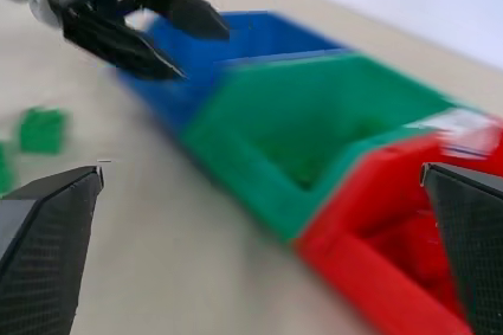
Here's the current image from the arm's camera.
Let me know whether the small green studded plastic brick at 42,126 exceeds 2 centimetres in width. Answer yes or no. yes
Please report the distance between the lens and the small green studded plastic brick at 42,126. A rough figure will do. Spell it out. thirty-three centimetres
